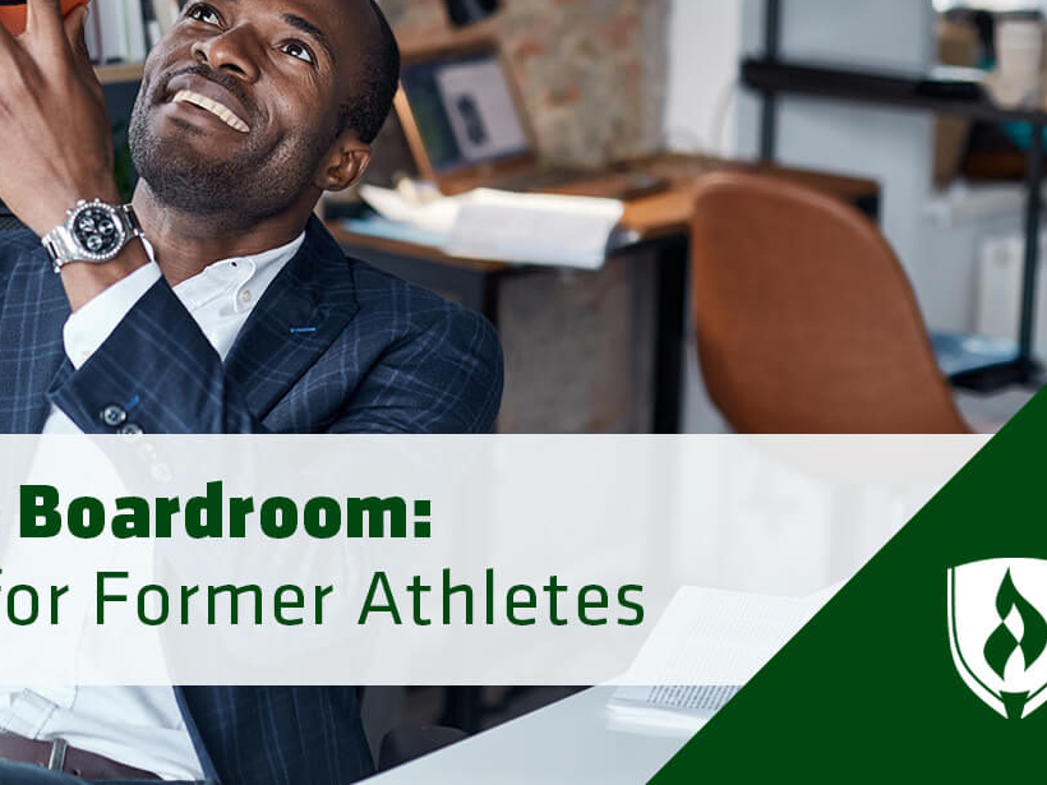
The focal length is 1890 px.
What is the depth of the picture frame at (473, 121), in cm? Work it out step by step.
Endpoints: (445, 40), (488, 178)
Physical size: about 27.2 cm
Size in pixels = sqrt((488 - 445)^2 + (178 - 40)^2) = 145 px
Depth = focal length * physical size / size in pixels = 1890 * 27.2 / 145 = 354.5 cm
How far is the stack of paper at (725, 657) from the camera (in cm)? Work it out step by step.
Endpoints: (609, 723), (838, 586)
Physical size: about 20.3 cm
Size in pixels = sqrt((838 - 609)^2 + (723 - 586)^2) = 267 px
Depth = focal length * physical size / size in pixels = 1890 * 20.3 / 267 = 143.7 cm
